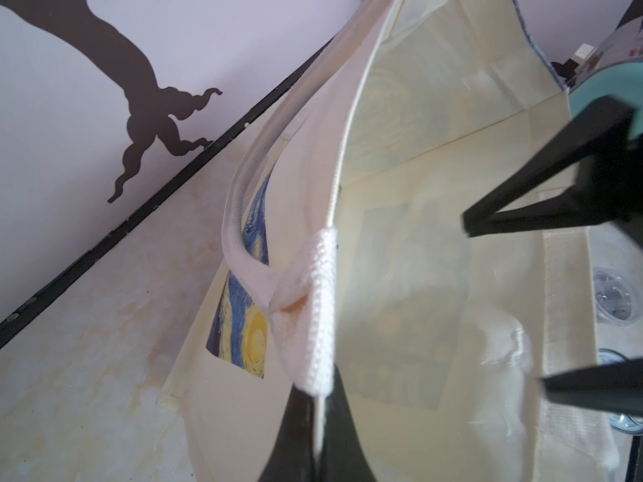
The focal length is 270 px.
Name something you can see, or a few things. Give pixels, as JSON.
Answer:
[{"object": "canvas bag", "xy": [404, 250]}]

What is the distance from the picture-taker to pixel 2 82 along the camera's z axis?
25.4 cm

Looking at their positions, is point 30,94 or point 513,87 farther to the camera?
point 30,94

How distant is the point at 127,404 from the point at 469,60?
48.9cm

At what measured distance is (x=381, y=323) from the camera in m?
0.324

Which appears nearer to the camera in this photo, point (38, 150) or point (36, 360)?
point (38, 150)

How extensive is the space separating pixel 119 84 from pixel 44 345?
0.336m

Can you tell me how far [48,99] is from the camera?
0.950 feet

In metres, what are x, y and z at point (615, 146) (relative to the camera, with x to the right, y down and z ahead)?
(0.140, -0.042, 0.133)

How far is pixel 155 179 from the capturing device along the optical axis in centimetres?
44.8

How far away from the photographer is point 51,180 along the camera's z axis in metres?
0.329

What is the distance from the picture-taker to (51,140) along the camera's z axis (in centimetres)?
31.0

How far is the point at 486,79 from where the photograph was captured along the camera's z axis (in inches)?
8.70

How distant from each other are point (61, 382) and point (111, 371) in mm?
59

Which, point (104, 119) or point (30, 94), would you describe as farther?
point (104, 119)

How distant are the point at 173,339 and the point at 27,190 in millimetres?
247

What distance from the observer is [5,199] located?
0.301 m

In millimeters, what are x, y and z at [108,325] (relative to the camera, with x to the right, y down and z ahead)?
(-289, 107, 357)
